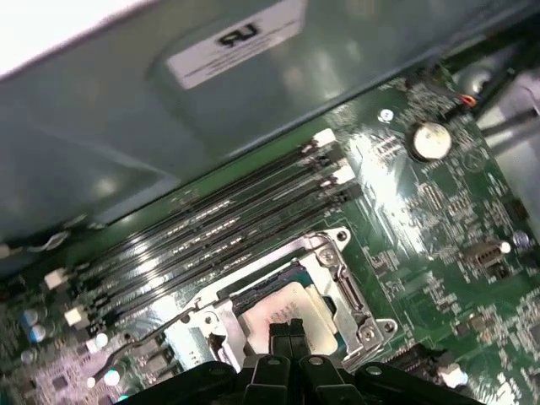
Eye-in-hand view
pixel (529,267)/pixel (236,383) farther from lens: pixel (529,267)
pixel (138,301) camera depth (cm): 17.6
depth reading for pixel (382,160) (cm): 18.2
